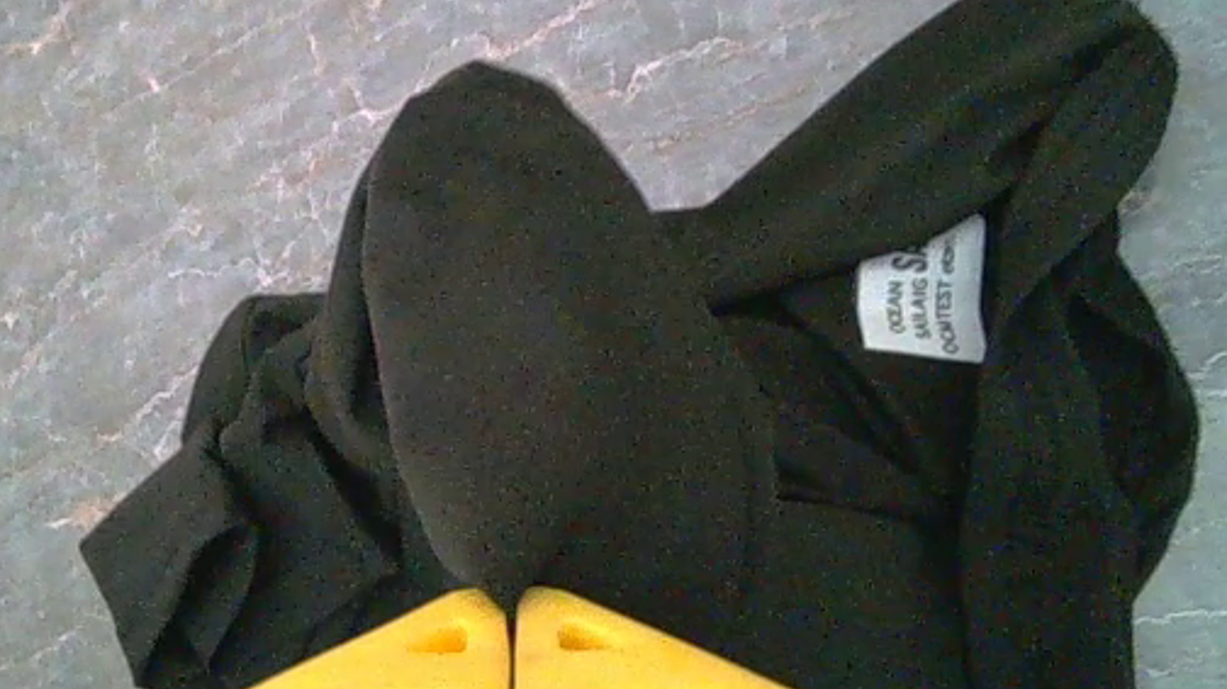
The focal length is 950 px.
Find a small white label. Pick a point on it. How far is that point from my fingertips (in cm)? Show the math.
Where the fingertips would meet: at (520, 637), depth ≈ 9.3 cm
Small white label: at (921, 298), depth ≈ 24.7 cm
Forward = object depth − fingertip depth = 24.7 − 9.3 = 15.4 cm
Right of the fingertips ≈ 10.5 cm
Down from the fingertips ≈ -3.0 cm
Distance = √(forward² + right² + down²) = √(15.4² + 10.5² + (-3.0)²) = 18.9 cm
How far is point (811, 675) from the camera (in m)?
0.222
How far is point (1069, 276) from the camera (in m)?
0.234
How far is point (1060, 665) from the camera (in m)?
0.209
